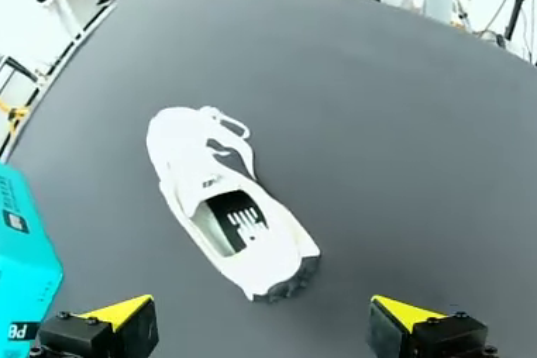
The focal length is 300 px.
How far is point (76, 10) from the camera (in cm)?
214.2
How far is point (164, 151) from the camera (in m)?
0.30
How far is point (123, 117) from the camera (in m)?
0.50
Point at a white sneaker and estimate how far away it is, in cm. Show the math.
Location: (245, 231)
Edge pixels: (185, 228), (259, 184)
Span in the image = sqrt((259 - 185)^2 + (228 - 184)^2) = 86 px
Real span ≈ 7.9 cm
Distance from the camera = focal length * real span / span in the image = 300 * 7.9 / 86 = 27.6 cm
